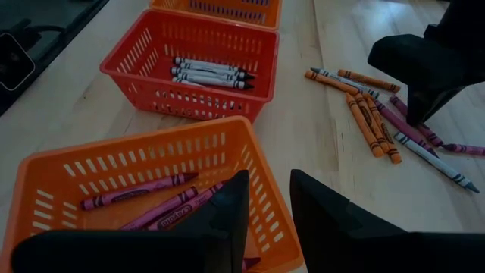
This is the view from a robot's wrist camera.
<question>Could you tell me how far to the left or right the red basket located at (192, 45) is from the fingers?</question>
<answer>7.4cm left</answer>
<question>Along the direction of approach, how far does the red basket located at (192, 45) lie ahead of the tips?</question>
<answer>22.3cm</answer>
<question>what's the forward distance to the tilted orange basket located at (90, 178) from the fingertips along the tool axis</question>
<answer>6.5cm</answer>
